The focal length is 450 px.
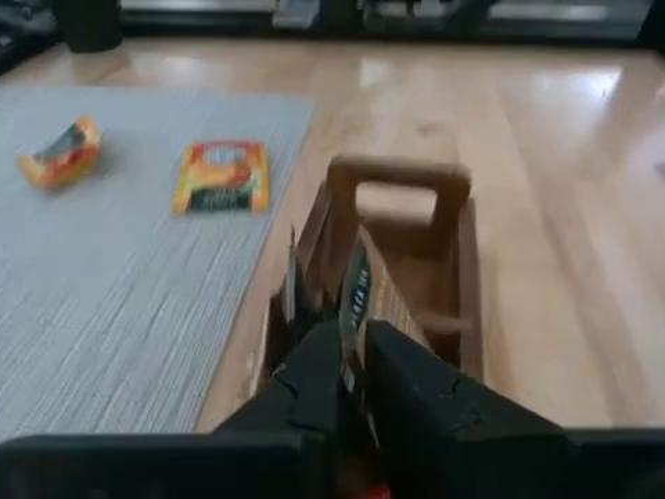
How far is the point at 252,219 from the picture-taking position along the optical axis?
292 millimetres

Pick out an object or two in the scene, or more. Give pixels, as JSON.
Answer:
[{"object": "pale tea packet", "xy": [356, 297]}]

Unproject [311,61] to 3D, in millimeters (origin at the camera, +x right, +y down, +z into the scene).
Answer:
(-25, -211, 505)

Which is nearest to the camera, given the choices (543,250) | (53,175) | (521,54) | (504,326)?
(504,326)

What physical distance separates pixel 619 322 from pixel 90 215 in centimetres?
32.0

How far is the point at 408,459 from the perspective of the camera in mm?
74

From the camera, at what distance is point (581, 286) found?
0.253m

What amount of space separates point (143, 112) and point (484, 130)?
1.004 ft

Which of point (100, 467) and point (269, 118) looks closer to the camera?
point (100, 467)

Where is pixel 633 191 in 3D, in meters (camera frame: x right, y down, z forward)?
(0.208, -0.040, 0.322)

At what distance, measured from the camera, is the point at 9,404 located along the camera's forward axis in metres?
0.188

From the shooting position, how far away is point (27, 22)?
524mm

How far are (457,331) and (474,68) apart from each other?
40.6cm

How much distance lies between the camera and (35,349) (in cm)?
21.0

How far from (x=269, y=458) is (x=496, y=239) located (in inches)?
10.61

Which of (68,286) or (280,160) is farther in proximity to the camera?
(280,160)

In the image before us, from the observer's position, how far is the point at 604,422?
19.3 cm

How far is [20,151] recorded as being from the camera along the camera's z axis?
1.164 ft
